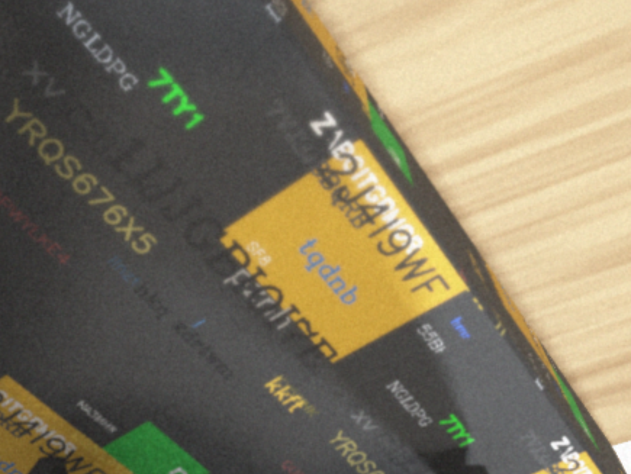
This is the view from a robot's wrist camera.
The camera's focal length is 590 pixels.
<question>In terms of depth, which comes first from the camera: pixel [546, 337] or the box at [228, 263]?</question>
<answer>the box at [228, 263]</answer>
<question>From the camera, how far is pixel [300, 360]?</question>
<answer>about 0.091 m</answer>
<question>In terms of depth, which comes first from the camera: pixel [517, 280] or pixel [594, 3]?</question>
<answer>pixel [594, 3]</answer>
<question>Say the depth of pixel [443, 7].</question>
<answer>about 0.098 m</answer>
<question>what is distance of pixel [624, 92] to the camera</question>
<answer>about 0.104 m</answer>
